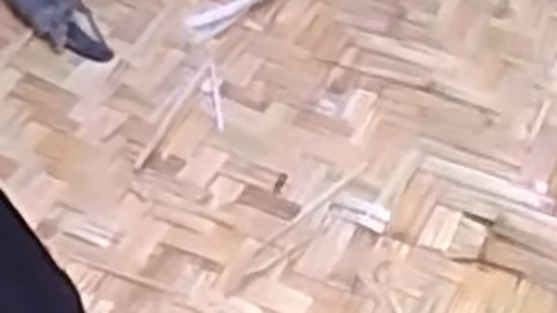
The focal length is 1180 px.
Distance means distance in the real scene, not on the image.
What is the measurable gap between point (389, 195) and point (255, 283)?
0.132 meters

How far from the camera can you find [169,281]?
2.644ft

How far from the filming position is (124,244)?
833 mm

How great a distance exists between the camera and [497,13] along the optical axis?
1022 millimetres

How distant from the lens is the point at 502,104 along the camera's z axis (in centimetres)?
94.3

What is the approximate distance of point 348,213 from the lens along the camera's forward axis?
33.72 inches

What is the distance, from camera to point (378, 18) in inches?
39.47

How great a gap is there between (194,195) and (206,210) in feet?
0.067

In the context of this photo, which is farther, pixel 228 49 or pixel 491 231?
pixel 228 49

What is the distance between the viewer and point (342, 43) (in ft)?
3.250

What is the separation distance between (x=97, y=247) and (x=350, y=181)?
192mm

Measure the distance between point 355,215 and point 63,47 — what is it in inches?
11.90

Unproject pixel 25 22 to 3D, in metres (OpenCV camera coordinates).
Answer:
(-0.215, -0.114, 0.997)

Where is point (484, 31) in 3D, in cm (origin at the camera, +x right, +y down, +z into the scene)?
(17.5, -10.6, 100.2)

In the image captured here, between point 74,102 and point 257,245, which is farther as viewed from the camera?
point 74,102

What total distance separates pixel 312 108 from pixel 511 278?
0.712 ft

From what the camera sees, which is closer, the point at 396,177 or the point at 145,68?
the point at 396,177

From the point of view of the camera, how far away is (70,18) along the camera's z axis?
0.995 m

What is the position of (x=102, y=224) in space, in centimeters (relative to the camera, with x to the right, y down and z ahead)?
(-12.6, 4.9, 84.3)

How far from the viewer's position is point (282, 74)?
0.966 meters

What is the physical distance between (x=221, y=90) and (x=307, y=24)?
0.107 meters
